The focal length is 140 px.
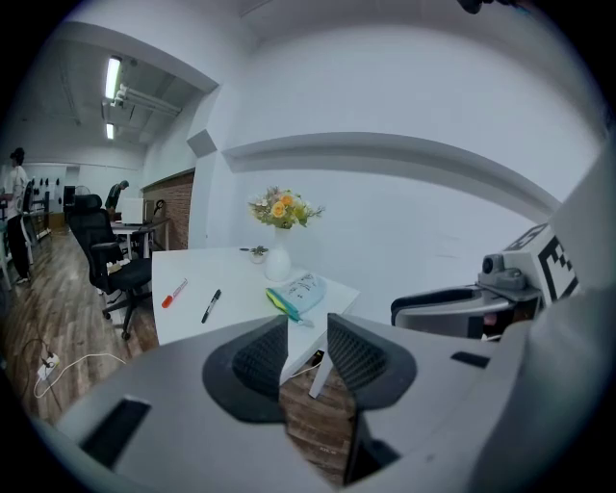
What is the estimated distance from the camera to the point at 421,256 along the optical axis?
624mm

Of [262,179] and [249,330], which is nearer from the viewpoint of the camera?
[249,330]

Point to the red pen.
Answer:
(175, 293)

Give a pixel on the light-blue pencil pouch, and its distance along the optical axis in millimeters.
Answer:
[296, 293], 396 millimeters

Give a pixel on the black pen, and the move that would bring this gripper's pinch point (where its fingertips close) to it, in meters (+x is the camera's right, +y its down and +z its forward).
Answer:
[211,304], offset (-0.257, 0.096, 0.203)

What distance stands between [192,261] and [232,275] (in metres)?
0.233

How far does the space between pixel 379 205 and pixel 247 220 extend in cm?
94.4

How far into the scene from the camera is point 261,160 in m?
0.990

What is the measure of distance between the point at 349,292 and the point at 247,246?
28.60 inches

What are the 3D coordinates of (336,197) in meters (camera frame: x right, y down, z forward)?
(0.152, -0.272, 0.784)

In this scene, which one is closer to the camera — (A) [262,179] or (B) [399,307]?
(B) [399,307]

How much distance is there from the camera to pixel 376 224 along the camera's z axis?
0.706 metres

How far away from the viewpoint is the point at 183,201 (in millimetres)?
1694

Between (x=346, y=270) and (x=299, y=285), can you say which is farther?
(x=346, y=270)

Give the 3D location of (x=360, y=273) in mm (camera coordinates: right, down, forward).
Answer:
(281, 153, 766)

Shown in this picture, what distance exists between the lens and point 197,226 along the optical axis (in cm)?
113.4

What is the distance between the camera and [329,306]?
42.0cm

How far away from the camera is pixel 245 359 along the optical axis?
61 millimetres

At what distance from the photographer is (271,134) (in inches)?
29.64

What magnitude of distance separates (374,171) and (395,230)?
0.327 m
